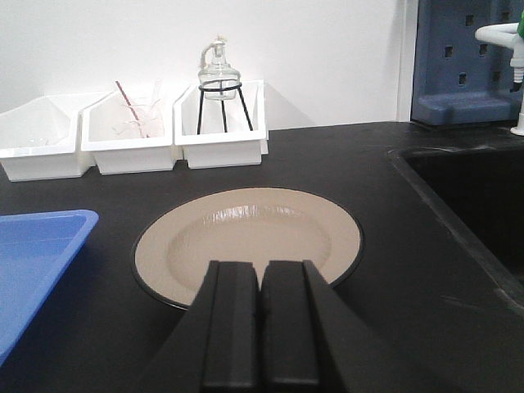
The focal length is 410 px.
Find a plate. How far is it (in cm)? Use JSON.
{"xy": [255, 225], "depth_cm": 46.7}
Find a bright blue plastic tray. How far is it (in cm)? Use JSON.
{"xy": [41, 243], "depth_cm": 51.4}
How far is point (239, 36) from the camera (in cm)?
83.1
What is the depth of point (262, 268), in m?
0.398
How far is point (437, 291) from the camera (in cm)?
38.7
